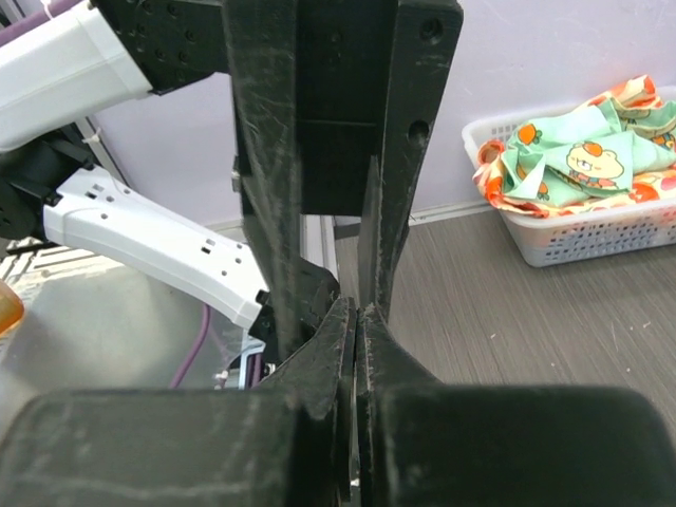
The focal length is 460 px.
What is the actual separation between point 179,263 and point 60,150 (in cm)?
13.5

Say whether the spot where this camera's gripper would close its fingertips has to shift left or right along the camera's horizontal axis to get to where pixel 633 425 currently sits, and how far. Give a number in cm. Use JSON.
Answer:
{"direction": "right", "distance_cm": 1.6}

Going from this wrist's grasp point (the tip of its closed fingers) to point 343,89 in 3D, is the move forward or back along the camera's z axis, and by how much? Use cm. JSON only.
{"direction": "forward", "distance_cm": 1.9}

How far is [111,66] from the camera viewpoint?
0.900 ft

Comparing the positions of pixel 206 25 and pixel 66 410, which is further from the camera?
pixel 206 25

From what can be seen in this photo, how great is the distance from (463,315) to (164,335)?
0.385m

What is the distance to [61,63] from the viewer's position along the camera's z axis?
28.4cm

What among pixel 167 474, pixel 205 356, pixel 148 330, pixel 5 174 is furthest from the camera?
pixel 148 330

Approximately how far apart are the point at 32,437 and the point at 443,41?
15.0cm

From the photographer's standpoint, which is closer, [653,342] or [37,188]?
[37,188]

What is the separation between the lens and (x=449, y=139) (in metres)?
0.683

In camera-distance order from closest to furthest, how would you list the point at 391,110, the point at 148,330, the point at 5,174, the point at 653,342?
1. the point at 391,110
2. the point at 5,174
3. the point at 653,342
4. the point at 148,330

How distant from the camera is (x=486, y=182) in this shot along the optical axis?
50.7 centimetres

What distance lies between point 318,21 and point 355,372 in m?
0.118

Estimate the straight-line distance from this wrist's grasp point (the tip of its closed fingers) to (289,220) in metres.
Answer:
0.038

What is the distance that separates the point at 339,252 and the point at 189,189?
25.5 cm

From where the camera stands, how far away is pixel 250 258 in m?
0.424

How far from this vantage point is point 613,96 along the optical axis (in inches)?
24.51

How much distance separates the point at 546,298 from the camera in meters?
0.531

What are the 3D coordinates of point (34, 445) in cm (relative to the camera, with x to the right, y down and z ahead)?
(-2.2, 1.4, 3.4)

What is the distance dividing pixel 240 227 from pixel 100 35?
48.9 centimetres

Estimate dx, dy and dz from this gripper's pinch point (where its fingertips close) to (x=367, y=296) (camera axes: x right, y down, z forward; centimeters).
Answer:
(0.5, -0.4, 1.8)

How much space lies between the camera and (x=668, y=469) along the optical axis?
30 millimetres

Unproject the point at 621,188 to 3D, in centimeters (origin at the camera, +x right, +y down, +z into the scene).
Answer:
(34.3, -7.9, 53.0)

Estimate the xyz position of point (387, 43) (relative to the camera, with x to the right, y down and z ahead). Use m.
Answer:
(0.017, -0.072, 0.157)

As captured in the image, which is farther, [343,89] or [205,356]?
[205,356]

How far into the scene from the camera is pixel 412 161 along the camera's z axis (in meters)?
0.158
